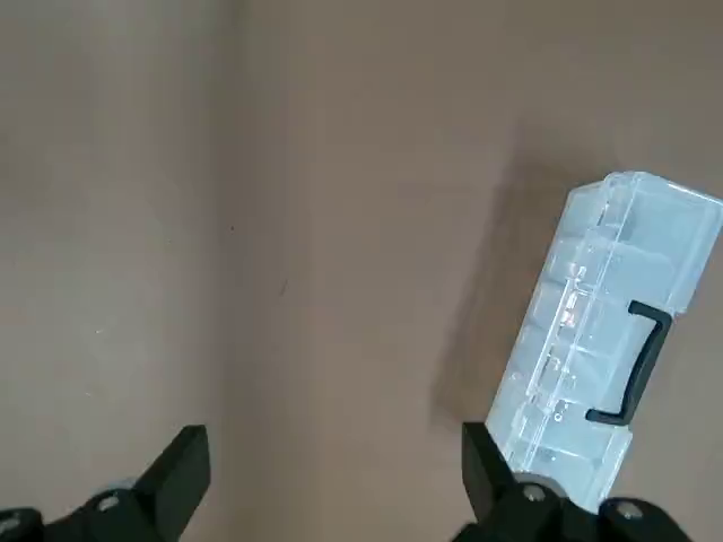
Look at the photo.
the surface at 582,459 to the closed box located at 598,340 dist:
13.6 centimetres
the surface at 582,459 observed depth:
48.6 centimetres
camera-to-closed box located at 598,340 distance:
47.3 centimetres
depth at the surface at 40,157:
54.5 centimetres
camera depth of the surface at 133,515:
9.2 centimetres
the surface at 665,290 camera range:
44.3 centimetres
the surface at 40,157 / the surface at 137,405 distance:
34.2 centimetres
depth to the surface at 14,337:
57.9 centimetres
